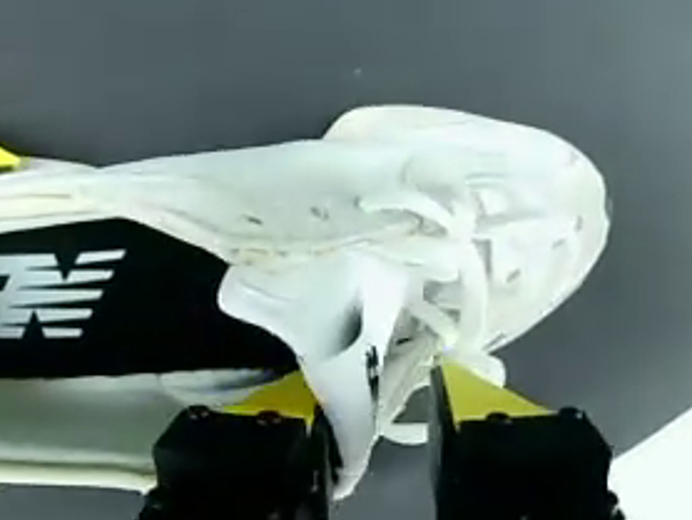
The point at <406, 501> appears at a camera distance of 255 mm.
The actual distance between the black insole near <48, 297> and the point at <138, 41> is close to 101 mm.
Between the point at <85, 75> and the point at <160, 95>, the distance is 31 mm.
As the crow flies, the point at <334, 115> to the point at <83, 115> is 101 mm.
